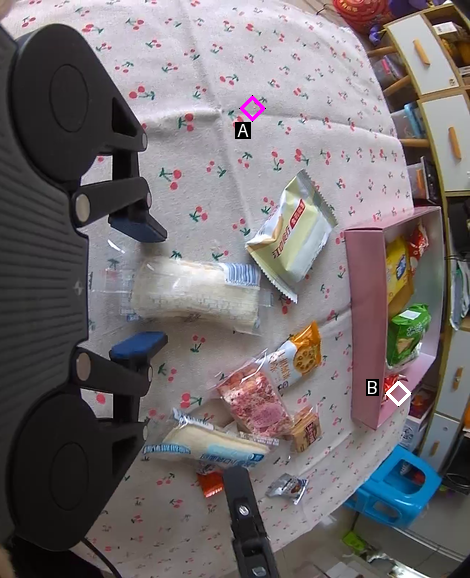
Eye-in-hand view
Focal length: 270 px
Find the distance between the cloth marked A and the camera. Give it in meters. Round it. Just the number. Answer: 0.18
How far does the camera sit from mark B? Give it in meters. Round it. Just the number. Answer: 0.30
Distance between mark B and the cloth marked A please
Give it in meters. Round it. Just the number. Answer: 0.39
